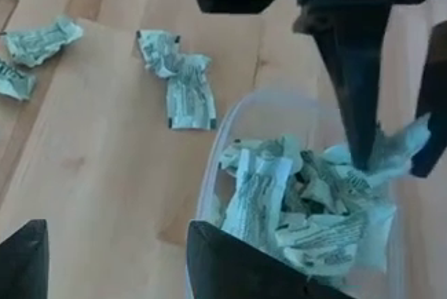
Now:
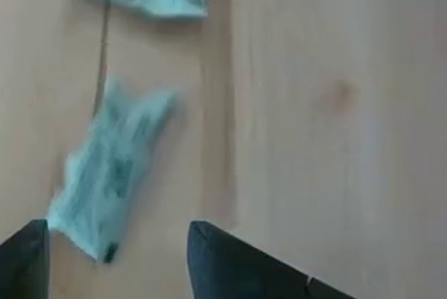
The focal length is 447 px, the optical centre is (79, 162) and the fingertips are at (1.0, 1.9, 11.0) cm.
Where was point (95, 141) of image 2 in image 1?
out of view
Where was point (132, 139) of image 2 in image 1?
out of view
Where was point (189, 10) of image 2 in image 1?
[13, 94]
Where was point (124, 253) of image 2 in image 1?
out of view
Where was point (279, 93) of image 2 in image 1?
[50, 151]
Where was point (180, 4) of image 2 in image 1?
[10, 90]
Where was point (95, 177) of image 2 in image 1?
out of view
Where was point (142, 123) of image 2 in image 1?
out of view
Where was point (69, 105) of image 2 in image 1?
out of view
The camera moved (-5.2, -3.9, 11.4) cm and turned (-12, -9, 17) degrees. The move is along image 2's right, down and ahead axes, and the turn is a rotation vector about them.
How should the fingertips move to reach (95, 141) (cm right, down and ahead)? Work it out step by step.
Match in image 1: out of view, so can't triangulate
Depth by eye ≈ 13.9 cm
Right of the camera = (x - centre x) · depth / focal length = (95 - 79) · 13.9 / 447 = 0.5 cm
Down from the camera = (y - centre y) · depth / focal length = (141 - 162) · 13.9 / 447 = -0.7 cm
Offset = (right, down, depth) - fingertips = (0.5, -0.7, 13.9) - (1.0, 1.9, 11.0) = (-0.5, -2.6, 2.9) cm
Would the fingertips close on that exact spot? no
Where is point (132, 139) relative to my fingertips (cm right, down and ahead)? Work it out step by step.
Match in image 1: out of view, so can't triangulate
Depth by eye ≈ 13.9 cm
Right of the camera = (x - centre x) · depth / focal length = (132 - 79) · 13.9 / 447 = 1.6 cm
Down from the camera = (y - centre y) · depth / focal length = (139 - 162) · 13.9 / 447 = -0.7 cm
Offset = (right, down, depth) - fingertips = (1.6, -0.7, 13.9) - (1.0, 1.9, 11.0) = (0.6, -2.6, 2.9) cm
Would the fingertips close on that exact spot? no
